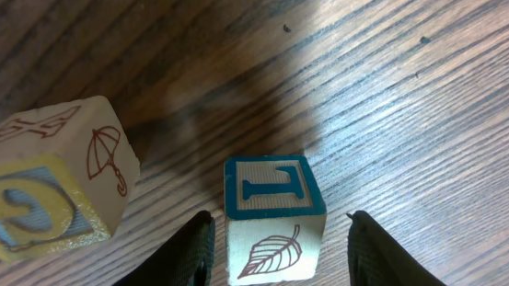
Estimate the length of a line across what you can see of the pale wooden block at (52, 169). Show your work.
True size ~ 4.1 cm
Edges: (39, 109), (70, 248)
Size in pixels = sqrt((70 - 39)**2 + (248 - 109)**2) = 142 px
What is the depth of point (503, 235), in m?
0.156
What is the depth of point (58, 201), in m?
0.070
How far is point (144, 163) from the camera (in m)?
0.104
